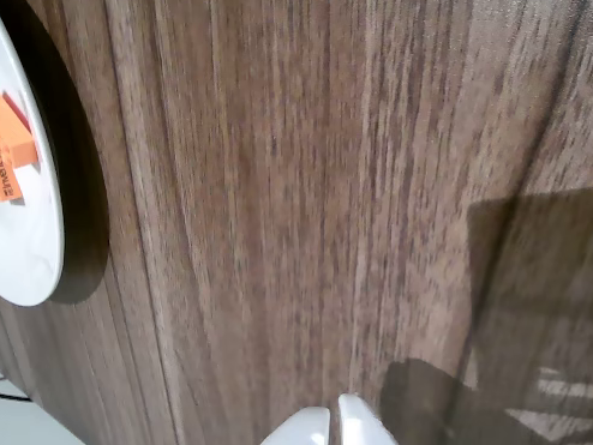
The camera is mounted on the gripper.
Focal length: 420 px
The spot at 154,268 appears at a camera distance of 195 mm.
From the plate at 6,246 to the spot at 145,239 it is 121 mm.
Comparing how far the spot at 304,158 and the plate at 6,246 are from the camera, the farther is the plate at 6,246.
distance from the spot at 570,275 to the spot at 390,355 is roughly 57 mm
